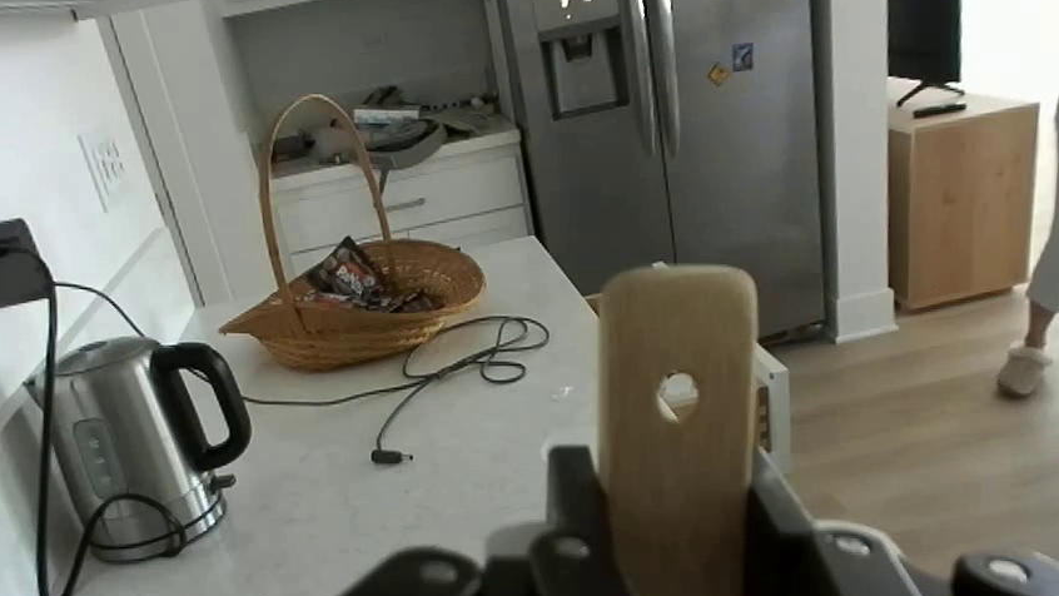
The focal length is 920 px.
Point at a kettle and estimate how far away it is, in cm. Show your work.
Location: (132, 445)
Edges: (120, 338), (187, 541)
Apparent size = sqrt((187 - 120)**2 + (541 - 338)**2) = 214 px
Physical size ~ 20.1 cm
Depth = focal length * physical size / apparent size = 920 * 20.1 / 214 = 86.4 cm
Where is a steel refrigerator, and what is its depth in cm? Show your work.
Location: (655, 38)
Edges: (526, 147), (817, 137)
Apparent size = sqrt((817 - 526)**2 + (147 - 137)**2) = 291 px
Physical size ~ 90.4 cm
Depth = focal length * physical size / apparent size = 920 * 90.4 / 291 = 285.8 cm
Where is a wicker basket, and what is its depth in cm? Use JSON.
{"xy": [321, 338], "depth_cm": 118.8}
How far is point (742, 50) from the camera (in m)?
2.690
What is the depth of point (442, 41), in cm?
304.4
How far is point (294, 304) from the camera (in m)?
1.172
